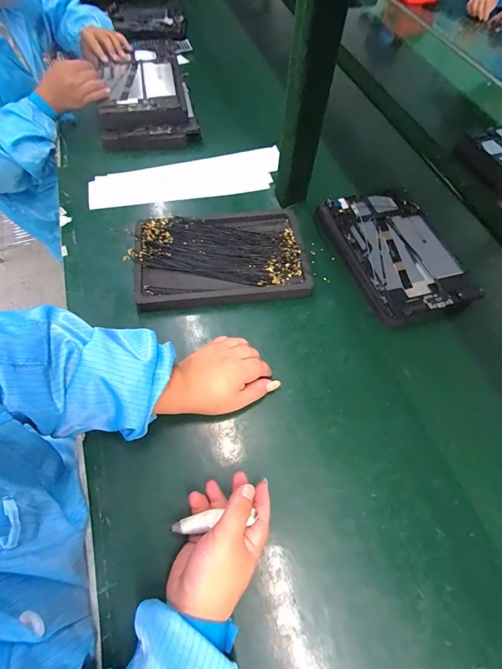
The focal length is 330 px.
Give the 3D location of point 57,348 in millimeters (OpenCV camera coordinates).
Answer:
(-177, 13, 303)

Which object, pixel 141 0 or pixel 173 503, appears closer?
pixel 173 503

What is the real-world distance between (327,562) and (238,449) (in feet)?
0.460

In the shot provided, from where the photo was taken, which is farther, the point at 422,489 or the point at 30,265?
the point at 30,265

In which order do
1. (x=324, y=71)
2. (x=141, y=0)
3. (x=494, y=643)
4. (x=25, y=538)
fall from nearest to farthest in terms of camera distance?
(x=25, y=538) → (x=494, y=643) → (x=324, y=71) → (x=141, y=0)

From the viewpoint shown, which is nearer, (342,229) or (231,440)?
(231,440)

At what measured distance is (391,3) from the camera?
1.016 metres

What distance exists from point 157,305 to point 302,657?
1.307 feet

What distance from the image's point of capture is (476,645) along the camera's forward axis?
30.2cm

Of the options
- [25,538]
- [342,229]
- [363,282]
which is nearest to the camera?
[25,538]

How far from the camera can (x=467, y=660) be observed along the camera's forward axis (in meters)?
0.297

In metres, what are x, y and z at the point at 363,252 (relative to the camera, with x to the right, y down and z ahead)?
(0.171, -0.123, 0.500)

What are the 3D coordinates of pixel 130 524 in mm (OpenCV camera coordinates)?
(-123, 195, 339)

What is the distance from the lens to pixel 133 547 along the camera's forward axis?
32.8cm

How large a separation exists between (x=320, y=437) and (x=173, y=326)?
0.769ft

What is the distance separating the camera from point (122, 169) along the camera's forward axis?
23.31 inches

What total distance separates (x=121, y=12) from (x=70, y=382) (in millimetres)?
1018

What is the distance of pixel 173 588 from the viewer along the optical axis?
0.275 meters

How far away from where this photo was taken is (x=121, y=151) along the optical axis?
610mm

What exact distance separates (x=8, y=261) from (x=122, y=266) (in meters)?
1.251

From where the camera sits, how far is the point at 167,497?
355mm

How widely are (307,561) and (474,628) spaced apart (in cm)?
16.2

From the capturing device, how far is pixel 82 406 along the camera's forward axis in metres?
0.320
